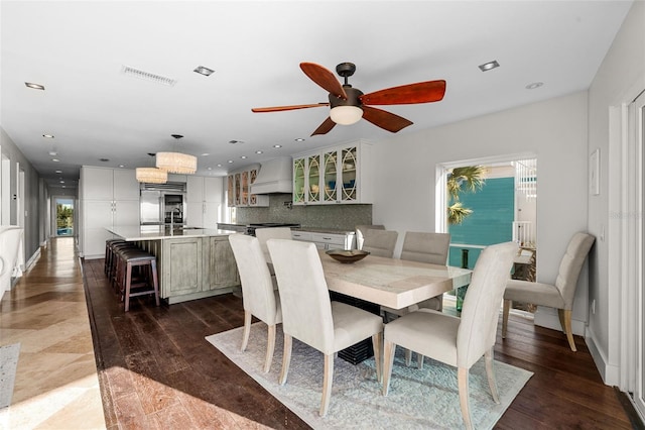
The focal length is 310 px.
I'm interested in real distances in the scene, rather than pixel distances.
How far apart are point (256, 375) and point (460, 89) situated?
2957mm

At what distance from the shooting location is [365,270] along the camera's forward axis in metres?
2.34

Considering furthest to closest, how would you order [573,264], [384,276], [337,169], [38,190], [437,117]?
[38,190]
[337,169]
[437,117]
[573,264]
[384,276]

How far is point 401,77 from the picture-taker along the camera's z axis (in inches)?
103

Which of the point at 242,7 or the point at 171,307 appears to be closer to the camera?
the point at 242,7

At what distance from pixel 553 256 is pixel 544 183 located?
756mm

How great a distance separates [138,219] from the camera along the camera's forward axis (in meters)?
8.29

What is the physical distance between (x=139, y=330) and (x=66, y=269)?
14.1 ft

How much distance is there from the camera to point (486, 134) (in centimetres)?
370

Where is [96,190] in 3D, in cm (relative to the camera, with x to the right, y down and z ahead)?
(-553, -60, 770)

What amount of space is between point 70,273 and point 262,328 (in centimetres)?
468

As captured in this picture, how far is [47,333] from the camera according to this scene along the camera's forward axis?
2.92m

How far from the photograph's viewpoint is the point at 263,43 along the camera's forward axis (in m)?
2.09

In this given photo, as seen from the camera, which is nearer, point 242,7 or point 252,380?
point 242,7

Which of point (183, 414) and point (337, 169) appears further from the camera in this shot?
point (337, 169)

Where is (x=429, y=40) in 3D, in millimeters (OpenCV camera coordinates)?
(704, -1140, 2064)

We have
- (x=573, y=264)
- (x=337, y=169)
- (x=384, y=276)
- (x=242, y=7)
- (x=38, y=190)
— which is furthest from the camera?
(x=38, y=190)

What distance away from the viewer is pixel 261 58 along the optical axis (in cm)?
229

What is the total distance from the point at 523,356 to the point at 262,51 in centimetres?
311

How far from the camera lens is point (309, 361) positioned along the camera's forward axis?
2.47m

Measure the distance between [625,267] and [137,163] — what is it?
26.3 feet

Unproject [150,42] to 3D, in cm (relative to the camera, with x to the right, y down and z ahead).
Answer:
(-113, -113, 207)

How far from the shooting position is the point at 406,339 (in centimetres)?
191
